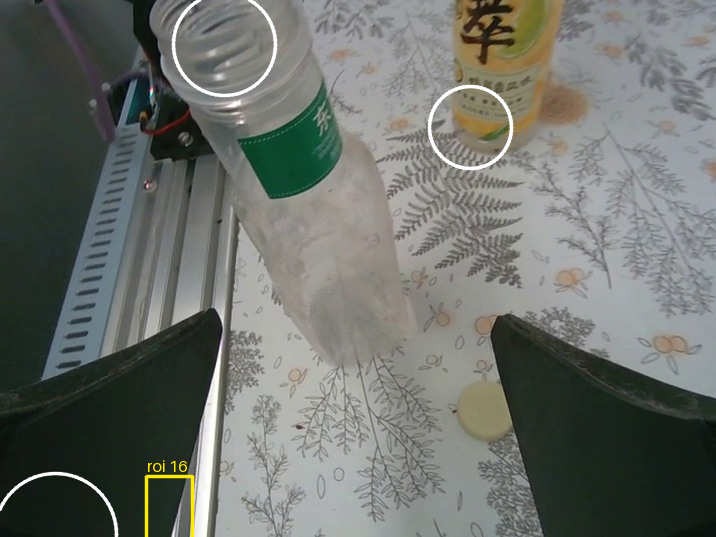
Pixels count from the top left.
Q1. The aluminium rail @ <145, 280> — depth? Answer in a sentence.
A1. The distance from the camera to the aluminium rail @ <145, 280> comes out to 324 mm.

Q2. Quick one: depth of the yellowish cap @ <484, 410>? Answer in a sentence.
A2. From the viewpoint of this photo, the yellowish cap @ <484, 410> is 235 mm away.

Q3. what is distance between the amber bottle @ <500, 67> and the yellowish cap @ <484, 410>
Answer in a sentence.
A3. A straight line from the amber bottle @ <500, 67> to the yellowish cap @ <484, 410> would be 199 mm long.

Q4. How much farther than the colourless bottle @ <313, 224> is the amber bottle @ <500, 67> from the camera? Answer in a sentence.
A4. Relative to the camera, the amber bottle @ <500, 67> is deeper than the colourless bottle @ <313, 224> by 100 mm.

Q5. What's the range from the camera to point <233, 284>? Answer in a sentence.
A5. The range from the camera to point <233, 284> is 311 mm.

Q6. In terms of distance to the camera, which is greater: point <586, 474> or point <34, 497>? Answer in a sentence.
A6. Of point <586, 474> and point <34, 497>, the one farther from the camera is point <586, 474>.

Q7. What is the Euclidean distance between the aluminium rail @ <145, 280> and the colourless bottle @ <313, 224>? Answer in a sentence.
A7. distance from the aluminium rail @ <145, 280> to the colourless bottle @ <313, 224> is roughly 216 mm

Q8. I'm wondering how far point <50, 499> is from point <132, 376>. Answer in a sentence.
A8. The straight-line distance between point <132, 376> and point <50, 499> is 27 mm.

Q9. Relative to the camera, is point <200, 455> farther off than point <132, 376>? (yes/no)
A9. Yes.

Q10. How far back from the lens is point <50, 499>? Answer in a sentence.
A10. Point <50, 499> lies at roughly 70 mm from the camera.

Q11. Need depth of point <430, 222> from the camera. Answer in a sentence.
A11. From the lens, point <430, 222> is about 307 mm away.

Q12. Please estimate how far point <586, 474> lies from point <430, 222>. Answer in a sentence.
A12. The segment joining point <586, 474> and point <430, 222> has a length of 231 mm.

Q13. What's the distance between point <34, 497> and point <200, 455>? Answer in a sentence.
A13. The distance from point <34, 497> to point <200, 455> is 205 mm.

